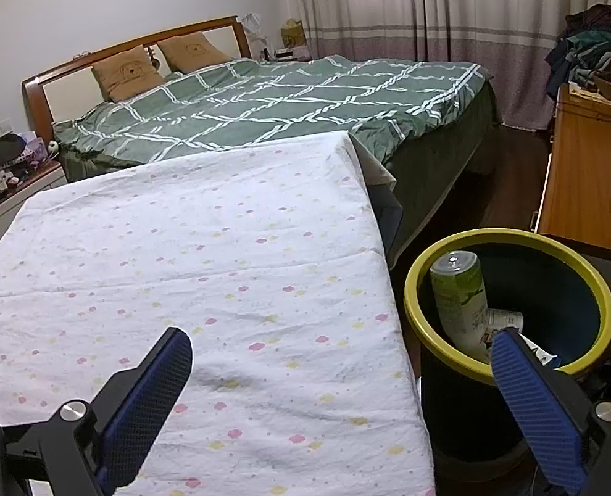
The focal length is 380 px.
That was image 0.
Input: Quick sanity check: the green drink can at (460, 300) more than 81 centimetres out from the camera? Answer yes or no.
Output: no
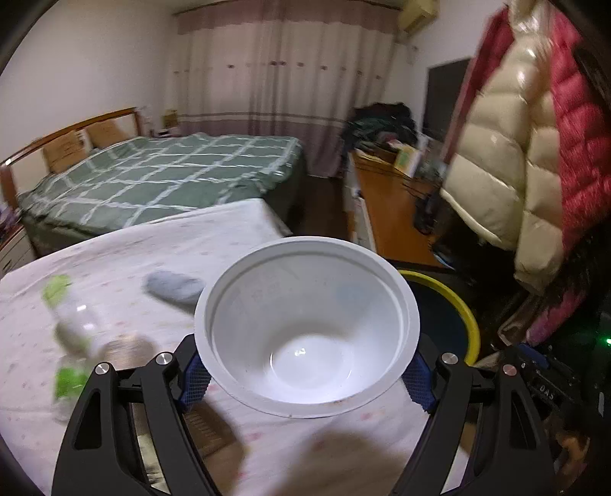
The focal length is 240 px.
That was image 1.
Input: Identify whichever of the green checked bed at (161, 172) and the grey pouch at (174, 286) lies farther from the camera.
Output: the green checked bed
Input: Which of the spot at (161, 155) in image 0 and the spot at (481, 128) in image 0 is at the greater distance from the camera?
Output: the spot at (481, 128) in image 0
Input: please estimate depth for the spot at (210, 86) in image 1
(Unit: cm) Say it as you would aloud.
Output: two hundred thirty-four centimetres
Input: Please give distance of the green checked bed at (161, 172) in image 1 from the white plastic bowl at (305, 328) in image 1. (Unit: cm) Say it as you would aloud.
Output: one hundred forty-two centimetres
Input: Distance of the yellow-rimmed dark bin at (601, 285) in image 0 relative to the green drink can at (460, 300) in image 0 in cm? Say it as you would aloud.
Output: seventeen centimetres
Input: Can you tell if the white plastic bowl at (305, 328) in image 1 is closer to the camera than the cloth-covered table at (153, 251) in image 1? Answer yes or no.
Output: yes
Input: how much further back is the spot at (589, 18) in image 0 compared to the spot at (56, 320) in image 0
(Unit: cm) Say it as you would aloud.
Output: one hundred nineteen centimetres
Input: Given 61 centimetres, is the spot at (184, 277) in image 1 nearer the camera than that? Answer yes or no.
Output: yes
